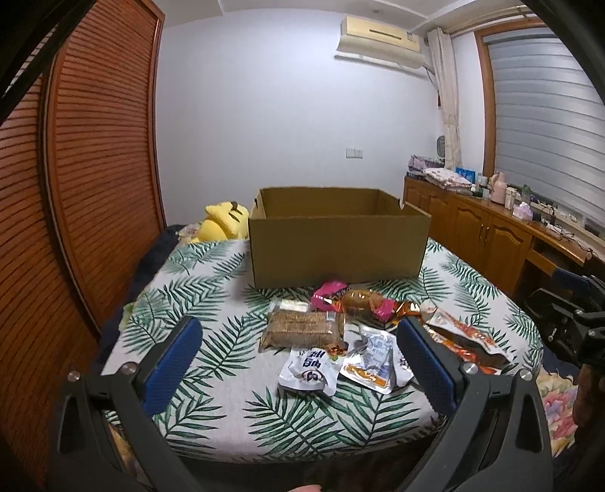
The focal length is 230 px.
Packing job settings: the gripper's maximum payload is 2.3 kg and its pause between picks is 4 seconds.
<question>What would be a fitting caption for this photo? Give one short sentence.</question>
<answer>A robot gripper faces an empty-looking carton and a pile of packaged snacks in a bedroom.</answer>
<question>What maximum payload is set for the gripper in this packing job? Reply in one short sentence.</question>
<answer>The maximum payload is set to 2.3 kg.</answer>
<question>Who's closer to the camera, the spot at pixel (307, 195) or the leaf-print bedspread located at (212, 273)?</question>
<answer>The leaf-print bedspread located at (212, 273).</answer>
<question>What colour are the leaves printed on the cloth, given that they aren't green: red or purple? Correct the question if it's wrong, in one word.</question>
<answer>Green</answer>
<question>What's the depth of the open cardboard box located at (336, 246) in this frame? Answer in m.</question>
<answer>0.351 meters.</answer>
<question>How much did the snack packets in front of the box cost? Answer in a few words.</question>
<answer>Can't tell from the photo.</answer>
